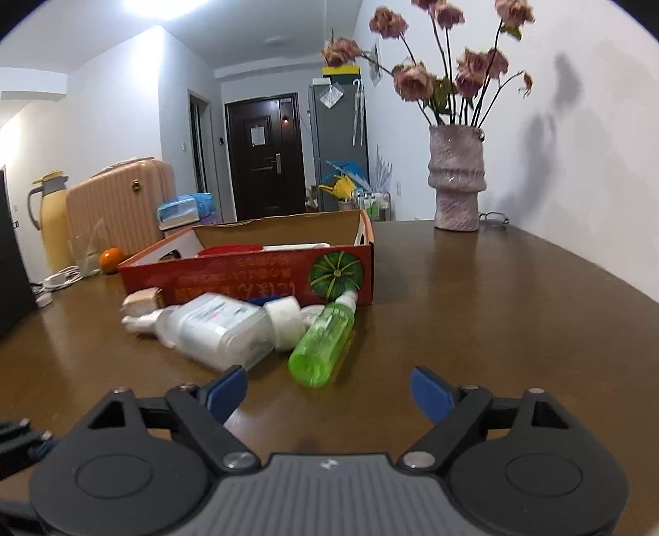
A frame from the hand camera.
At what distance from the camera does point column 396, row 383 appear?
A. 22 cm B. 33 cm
A.
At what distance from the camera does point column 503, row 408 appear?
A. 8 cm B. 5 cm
A.
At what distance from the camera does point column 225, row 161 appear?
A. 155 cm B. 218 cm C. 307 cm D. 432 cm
D.
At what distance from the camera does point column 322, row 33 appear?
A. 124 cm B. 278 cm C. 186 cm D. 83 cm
B.
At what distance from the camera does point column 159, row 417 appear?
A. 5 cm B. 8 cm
B.
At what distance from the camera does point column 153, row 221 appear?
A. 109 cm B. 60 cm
B.
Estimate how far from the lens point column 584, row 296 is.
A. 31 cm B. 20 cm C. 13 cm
A.
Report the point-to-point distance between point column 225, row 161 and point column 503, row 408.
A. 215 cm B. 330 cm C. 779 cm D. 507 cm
D.
